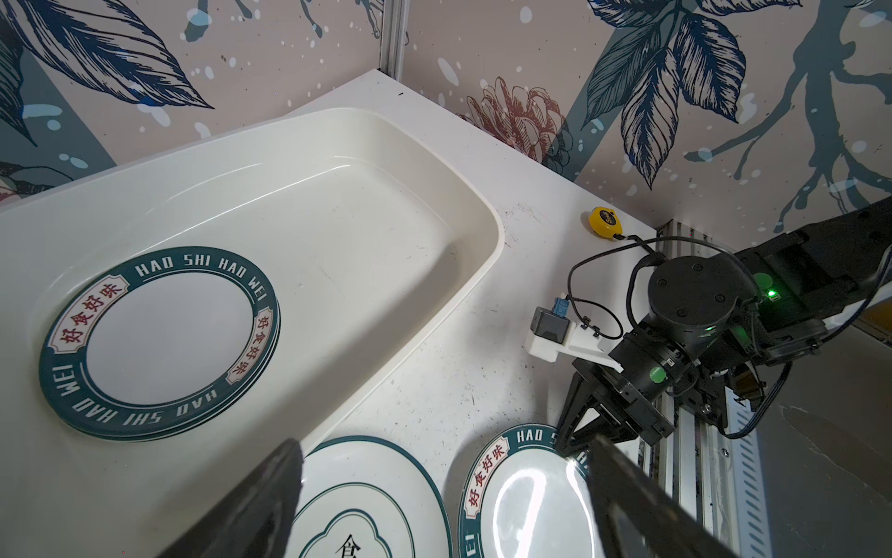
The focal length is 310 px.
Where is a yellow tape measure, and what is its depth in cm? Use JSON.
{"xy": [602, 219], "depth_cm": 57.5}
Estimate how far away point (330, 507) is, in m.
0.28
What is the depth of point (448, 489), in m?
0.31
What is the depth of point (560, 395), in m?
0.40
